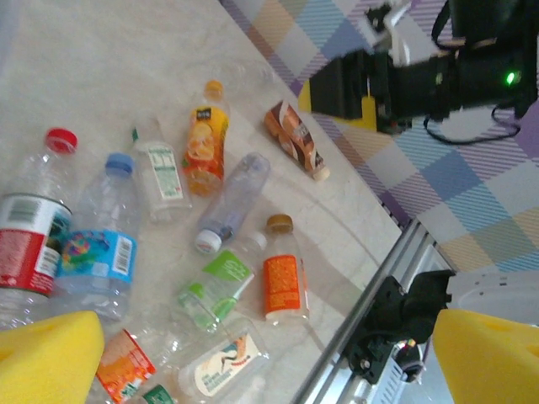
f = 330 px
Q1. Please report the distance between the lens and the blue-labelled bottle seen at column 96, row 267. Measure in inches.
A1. ~12.2 inches.

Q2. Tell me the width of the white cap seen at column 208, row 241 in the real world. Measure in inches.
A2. ~1.3 inches.

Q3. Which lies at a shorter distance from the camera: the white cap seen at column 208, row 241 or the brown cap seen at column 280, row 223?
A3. The white cap.

